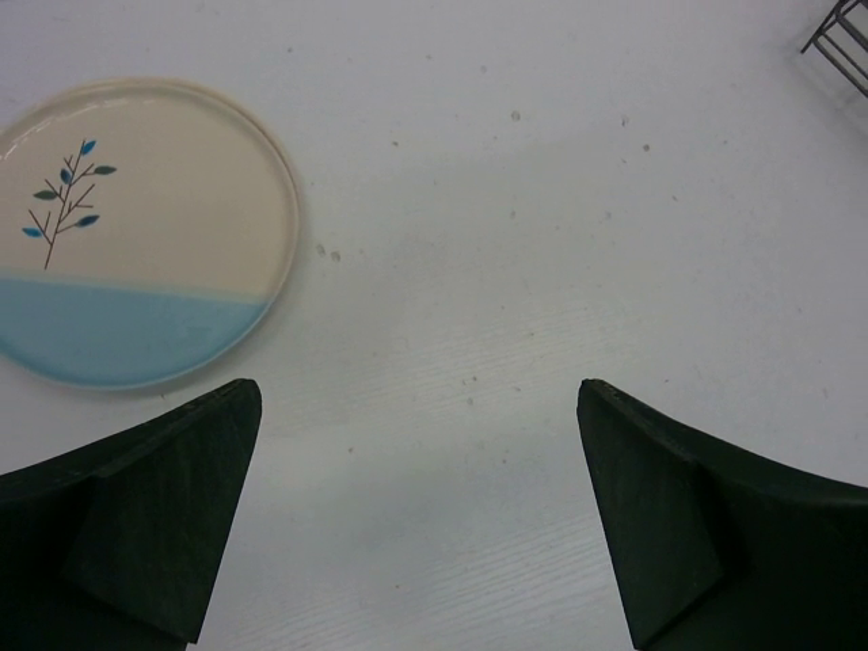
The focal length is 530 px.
<question>Sideways, where's the blue segment located at x=86, y=335 compared to the fingertips?</question>
<answer>The arm's lateral step to align the jaws with the blue segment located at x=86, y=335 is 212 mm left.</answer>
<question>Side of the plate beneath located at x=149, y=204 with respect to the end effector: left or right?</question>
<answer>In the photo, the plate beneath located at x=149, y=204 is found to the left of the gripper.</answer>
<question>Moving forward 60 mm along where it's aimed, does the hand stay short of the blue segment located at x=86, y=335? Return a boolean.</question>
<answer>True</answer>
<question>Say the depth of the plate beneath located at x=149, y=204.</question>
<answer>Measured from the camera, the plate beneath located at x=149, y=204 is 353 mm away.</answer>
